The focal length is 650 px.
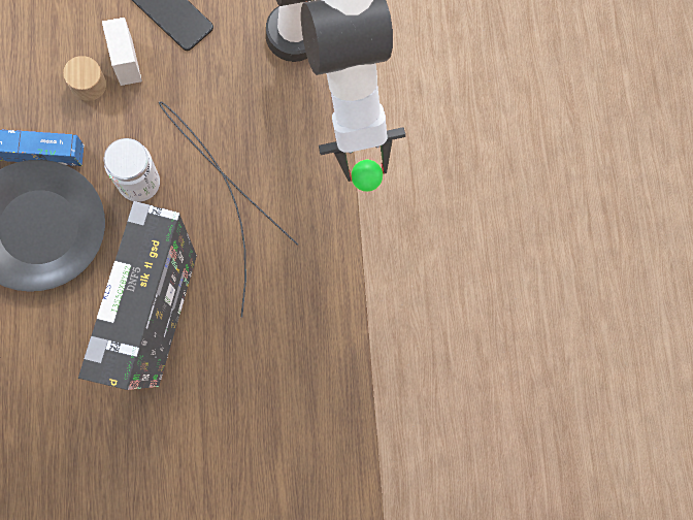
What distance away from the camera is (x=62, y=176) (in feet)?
3.381

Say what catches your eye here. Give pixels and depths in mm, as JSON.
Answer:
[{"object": "plate", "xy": [34, 225], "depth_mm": 1021}, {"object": "box", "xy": [141, 301], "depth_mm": 755}]

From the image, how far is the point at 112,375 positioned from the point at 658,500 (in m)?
1.777

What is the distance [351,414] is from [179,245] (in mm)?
402

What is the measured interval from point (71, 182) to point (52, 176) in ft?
0.106

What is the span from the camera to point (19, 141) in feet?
3.273

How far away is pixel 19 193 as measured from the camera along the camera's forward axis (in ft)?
3.364

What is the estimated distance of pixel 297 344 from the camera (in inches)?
41.53

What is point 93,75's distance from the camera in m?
1.037

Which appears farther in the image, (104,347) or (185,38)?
(185,38)

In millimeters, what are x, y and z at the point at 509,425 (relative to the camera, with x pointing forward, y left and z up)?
(1908, -474, -481)

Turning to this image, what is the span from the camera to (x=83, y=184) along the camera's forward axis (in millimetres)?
1030

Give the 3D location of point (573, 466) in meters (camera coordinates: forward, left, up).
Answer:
(1.915, -0.660, -0.601)

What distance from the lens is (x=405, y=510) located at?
182.2cm

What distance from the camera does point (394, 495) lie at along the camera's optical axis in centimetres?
182.4

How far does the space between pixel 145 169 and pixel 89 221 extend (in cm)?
15.4
